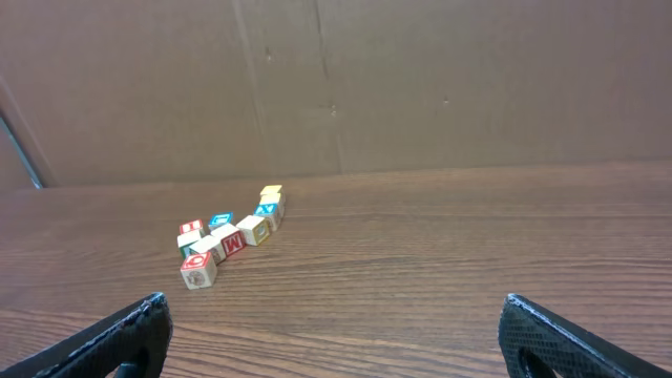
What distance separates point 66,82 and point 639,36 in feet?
3.37

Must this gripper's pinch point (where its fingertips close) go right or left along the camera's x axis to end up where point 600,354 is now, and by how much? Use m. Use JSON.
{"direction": "right", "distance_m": 0.049}

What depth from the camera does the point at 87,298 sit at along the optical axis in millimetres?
420

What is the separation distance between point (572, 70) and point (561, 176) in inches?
6.12

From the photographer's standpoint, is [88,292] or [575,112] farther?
[575,112]

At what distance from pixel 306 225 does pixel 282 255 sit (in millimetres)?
73

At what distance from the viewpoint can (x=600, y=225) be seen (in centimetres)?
39.6

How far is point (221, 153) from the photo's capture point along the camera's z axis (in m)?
0.71

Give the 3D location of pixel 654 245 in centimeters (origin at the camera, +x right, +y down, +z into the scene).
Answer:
(33.8, 6.0, 35.4)

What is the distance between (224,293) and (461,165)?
43.4cm

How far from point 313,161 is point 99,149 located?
531mm

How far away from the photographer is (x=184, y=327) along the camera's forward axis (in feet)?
1.15

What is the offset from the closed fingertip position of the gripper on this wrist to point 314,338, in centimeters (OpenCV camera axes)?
(-1.7, 10.5, 21.9)

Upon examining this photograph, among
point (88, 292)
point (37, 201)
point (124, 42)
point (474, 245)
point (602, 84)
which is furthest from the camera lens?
point (37, 201)

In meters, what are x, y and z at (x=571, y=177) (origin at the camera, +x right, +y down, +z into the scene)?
(0.357, -0.014, 0.506)

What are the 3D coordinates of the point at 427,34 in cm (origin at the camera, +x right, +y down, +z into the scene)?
(14.5, -23.4, 51.8)

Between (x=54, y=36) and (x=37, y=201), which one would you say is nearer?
(x=54, y=36)

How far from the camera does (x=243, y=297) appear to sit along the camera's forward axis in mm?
380

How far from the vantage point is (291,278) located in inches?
15.63

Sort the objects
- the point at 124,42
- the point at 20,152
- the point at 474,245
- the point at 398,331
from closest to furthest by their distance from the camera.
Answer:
the point at 398,331, the point at 474,245, the point at 124,42, the point at 20,152

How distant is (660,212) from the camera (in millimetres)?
402

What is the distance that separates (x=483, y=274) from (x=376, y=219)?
167mm

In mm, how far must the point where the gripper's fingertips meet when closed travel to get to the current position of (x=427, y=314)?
255

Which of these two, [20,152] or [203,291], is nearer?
[203,291]

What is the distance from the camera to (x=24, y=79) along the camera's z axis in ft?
2.49

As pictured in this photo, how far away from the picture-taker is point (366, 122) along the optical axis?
0.60 m

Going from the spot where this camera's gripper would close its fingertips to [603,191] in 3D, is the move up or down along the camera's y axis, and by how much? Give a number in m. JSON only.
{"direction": "up", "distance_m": 0.029}
